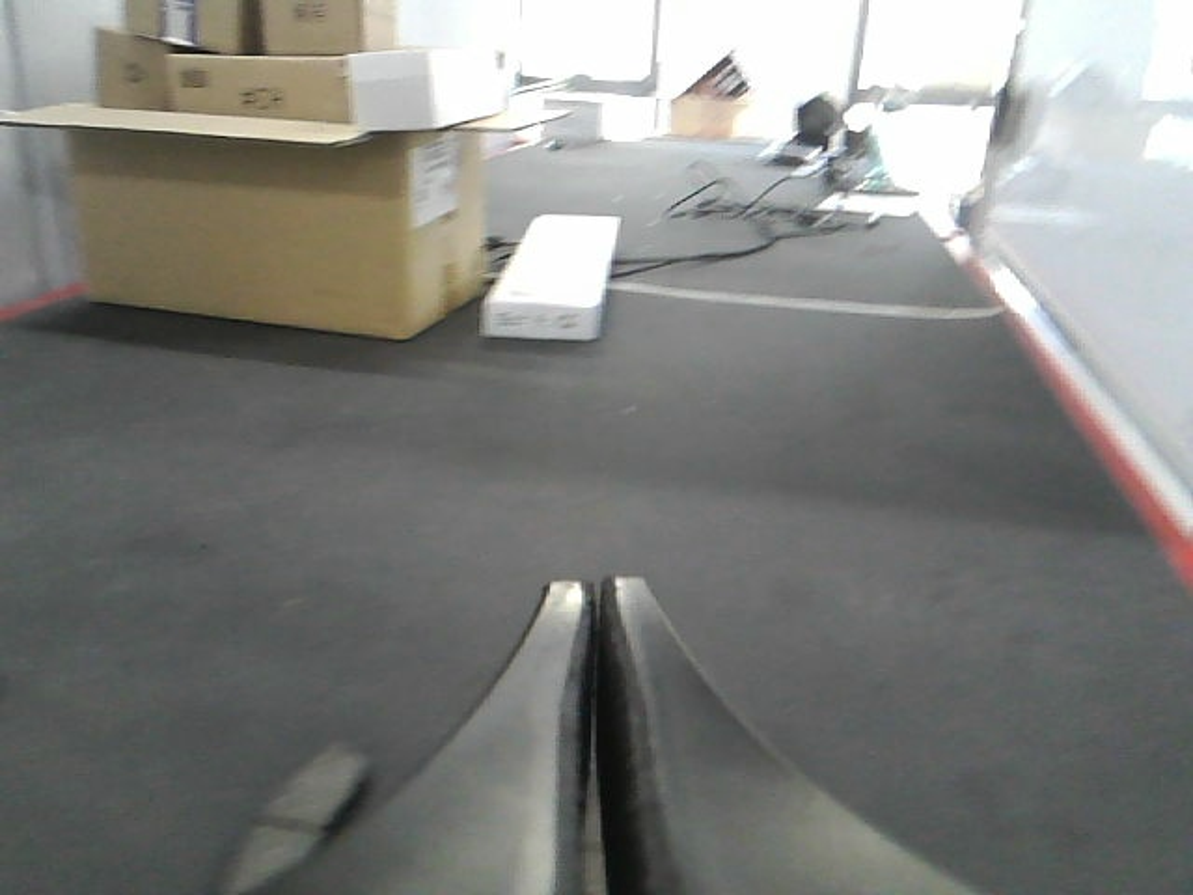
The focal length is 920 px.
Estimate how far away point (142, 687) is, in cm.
52.9
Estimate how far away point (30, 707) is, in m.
0.51
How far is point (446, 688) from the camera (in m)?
0.54
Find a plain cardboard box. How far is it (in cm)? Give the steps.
Location: (131, 64)
Edge pixels: (97, 68), (166, 68)
Apparent span = 166 - 97 = 69 px
Physical span: about 8.6 cm
Distance = focal length * physical span / apparent span = 920 * 8.6 / 69 = 114.7 cm
